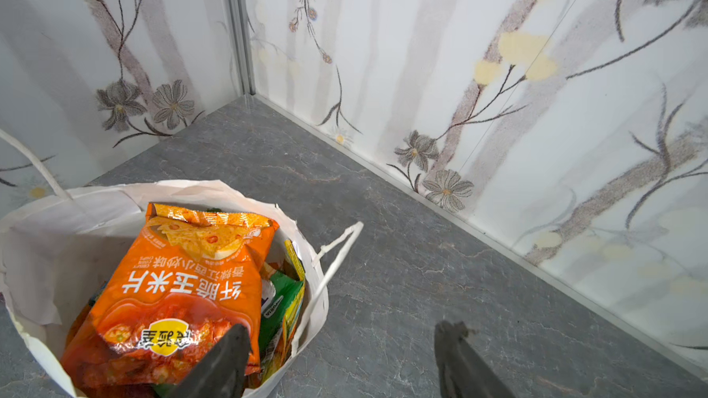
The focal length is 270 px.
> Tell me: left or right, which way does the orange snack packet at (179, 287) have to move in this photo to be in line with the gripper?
right
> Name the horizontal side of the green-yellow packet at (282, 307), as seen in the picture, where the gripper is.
right
